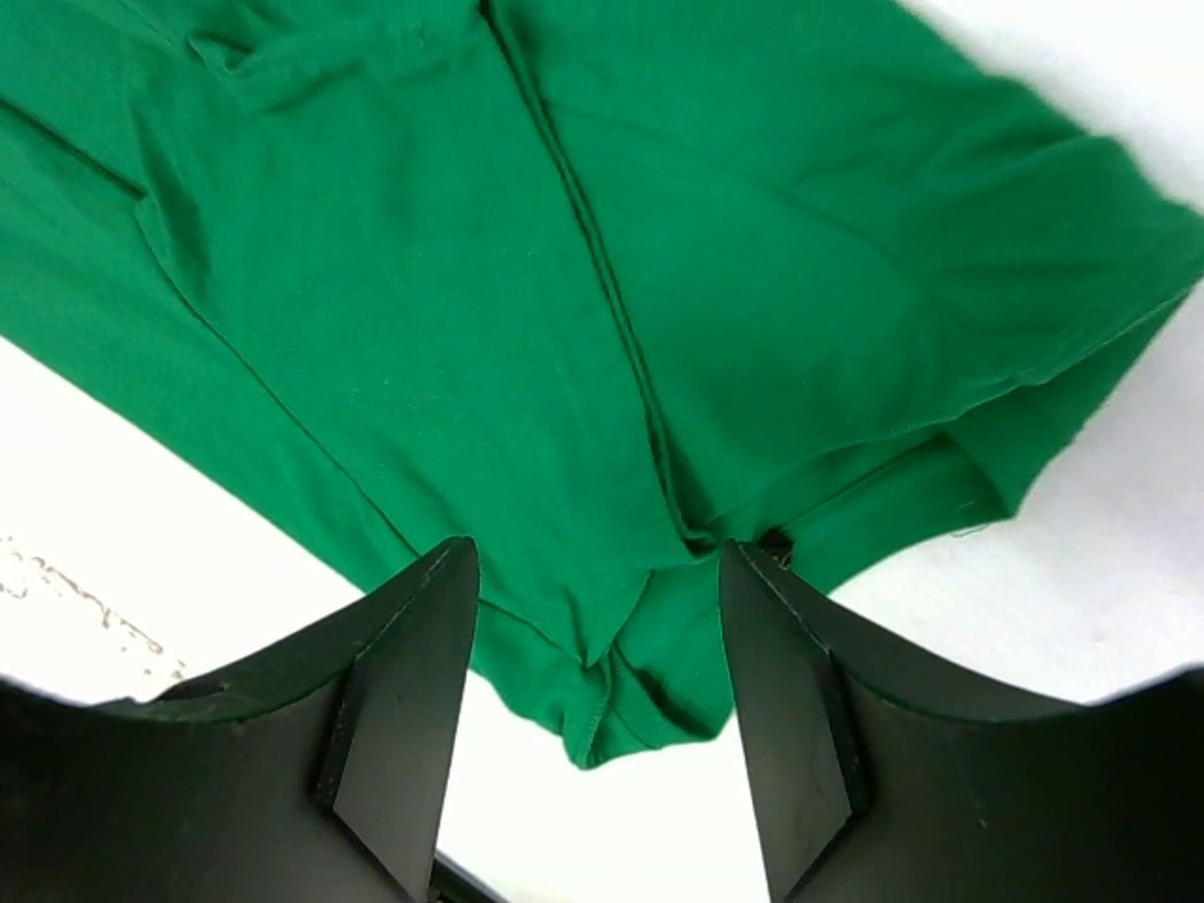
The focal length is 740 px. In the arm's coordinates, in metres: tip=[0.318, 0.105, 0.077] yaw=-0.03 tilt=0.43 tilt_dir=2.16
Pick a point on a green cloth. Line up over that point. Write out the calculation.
Green cloth: pixel (604, 290)
Going straight down, the gripper lands at: (662, 405)
Offset right in the picture ≈ -0.016 m
Offset up in the picture ≈ 0.032 m
Picture right, in the arm's axes = (cos(yaw), sin(yaw)) = (cos(-0.03), sin(-0.03)) = (1.000, -0.030)
Picture up, in the arm's axes = (-sin(yaw), cos(yaw)) = (0.030, 1.000)
Move = offset right × picture right + offset up × picture up = -0.016 × (1.000, -0.030) + 0.032 × (0.030, 1.000) = (-0.015, 0.032) m
New position = tip + move = (0.318, 0.105) + (-0.015, 0.032) = (0.303, 0.137) m
Length of the move = √((-0.015)² + 0.032²) = 0.035 m
Already lined up (within 0.02 m)? 0.035 ≥ 0.02, so no
